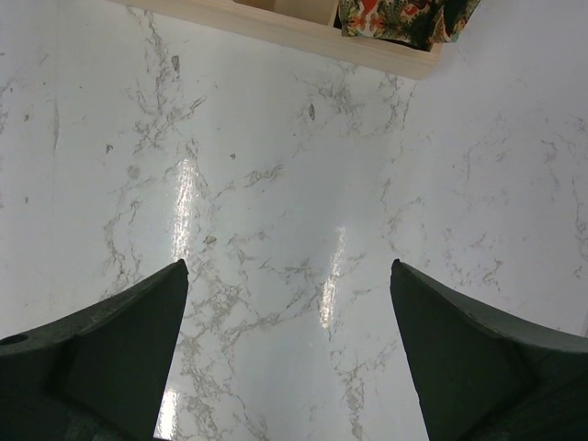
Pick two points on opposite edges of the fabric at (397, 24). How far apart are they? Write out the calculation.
Real span ≈ 7.4 cm
Edge pixels: (342, 24), (465, 24)
Apparent span = 465 - 342 = 123 px
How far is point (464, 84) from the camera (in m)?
0.302
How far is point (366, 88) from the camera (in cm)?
30.9
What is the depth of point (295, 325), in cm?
35.0
